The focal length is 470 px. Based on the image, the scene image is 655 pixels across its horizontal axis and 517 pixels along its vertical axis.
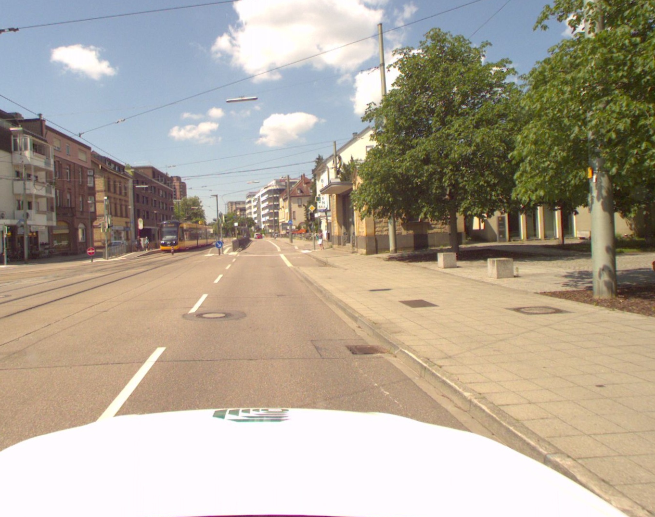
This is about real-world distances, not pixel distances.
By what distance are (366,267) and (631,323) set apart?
12.1 metres

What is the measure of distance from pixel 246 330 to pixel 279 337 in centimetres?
83

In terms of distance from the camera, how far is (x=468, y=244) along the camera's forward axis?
27859 mm

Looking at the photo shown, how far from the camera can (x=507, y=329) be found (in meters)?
6.99

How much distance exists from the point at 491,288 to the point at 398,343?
581 centimetres

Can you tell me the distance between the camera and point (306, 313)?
9182 millimetres

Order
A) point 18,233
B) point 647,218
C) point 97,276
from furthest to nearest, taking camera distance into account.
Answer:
1. point 18,233
2. point 647,218
3. point 97,276

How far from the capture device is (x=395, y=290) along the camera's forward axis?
11.5 metres

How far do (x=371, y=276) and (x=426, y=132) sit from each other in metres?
7.64

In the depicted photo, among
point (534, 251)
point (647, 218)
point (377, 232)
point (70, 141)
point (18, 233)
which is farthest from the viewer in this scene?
point (70, 141)

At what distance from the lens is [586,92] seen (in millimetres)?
8787

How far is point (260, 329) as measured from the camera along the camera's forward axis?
25.1 ft

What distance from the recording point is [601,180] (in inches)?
383

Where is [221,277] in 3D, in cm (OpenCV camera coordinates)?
(-394, 69, 1670)

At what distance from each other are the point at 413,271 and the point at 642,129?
8.94 m

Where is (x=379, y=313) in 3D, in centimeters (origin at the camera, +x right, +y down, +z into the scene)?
(83, 93, 851)

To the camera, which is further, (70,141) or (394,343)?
(70,141)

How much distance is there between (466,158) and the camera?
18845mm

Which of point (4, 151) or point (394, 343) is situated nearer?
point (394, 343)

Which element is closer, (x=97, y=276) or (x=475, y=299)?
(x=475, y=299)

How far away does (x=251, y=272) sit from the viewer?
1896 centimetres

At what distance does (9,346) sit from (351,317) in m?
5.62

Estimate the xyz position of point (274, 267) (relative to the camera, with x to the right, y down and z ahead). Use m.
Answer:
(-2.59, 0.40, 21.57)
